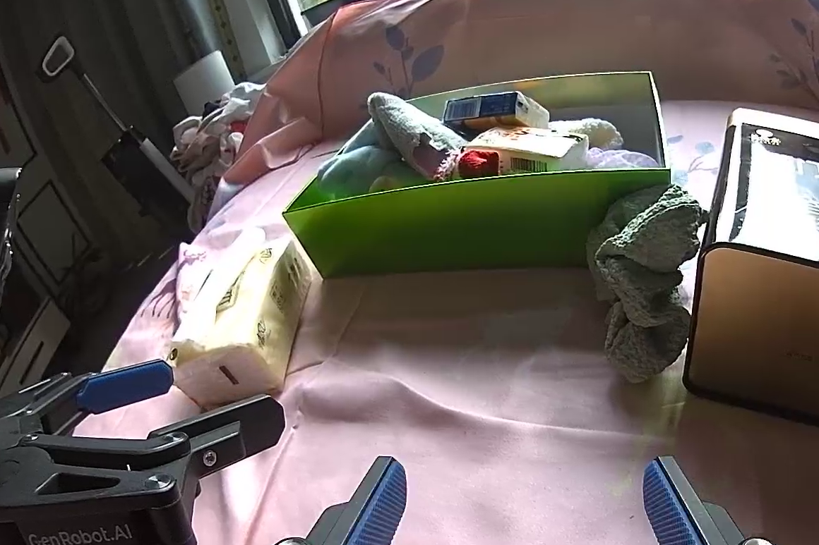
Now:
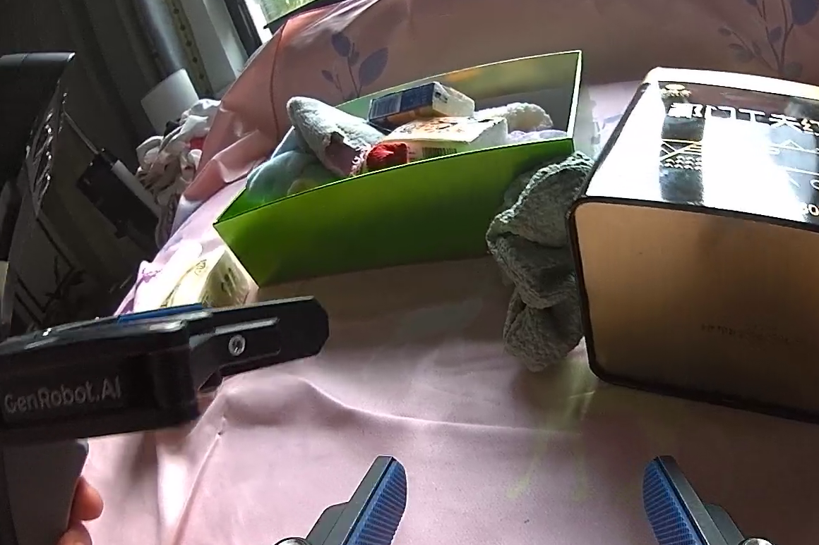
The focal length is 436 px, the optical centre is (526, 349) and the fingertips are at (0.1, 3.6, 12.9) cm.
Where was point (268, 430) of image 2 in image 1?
[352, 426]
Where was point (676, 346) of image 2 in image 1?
[761, 368]
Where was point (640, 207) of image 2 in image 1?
[758, 255]
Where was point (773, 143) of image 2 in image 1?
out of view
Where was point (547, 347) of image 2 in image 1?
[649, 362]
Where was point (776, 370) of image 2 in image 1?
out of view
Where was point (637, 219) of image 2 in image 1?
[755, 265]
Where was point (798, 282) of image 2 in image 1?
out of view
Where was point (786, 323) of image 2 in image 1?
out of view
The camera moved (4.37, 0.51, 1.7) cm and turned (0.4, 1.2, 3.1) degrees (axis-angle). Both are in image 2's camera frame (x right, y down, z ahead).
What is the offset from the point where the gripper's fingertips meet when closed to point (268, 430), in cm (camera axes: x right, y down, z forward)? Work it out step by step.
Same point in image 1: (352, 426)
Lens distortion: too large to triangulate
Estimated depth ~ 20.7 cm
Right of the camera ~ -14.2 cm
Down from the camera ~ 4.4 cm
Offset = (right, down, depth) - fingertips = (-14.2, 4.4, 20.7) - (0.1, 3.6, 12.9) = (-14.3, 0.8, 7.8) cm
Between the fingers? no
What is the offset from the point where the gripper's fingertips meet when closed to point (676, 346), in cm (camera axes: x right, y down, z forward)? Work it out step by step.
Same point in image 1: (761, 368)
Lens distortion: too large to triangulate
Estimated depth ~ 15.4 cm
Right of the camera ~ 5.5 cm
Down from the camera ~ -0.1 cm
Offset = (right, down, depth) - fingertips = (5.5, -0.1, 15.4) - (0.1, 3.6, 12.9) = (5.4, -3.7, 2.5) cm
Between the fingers? no
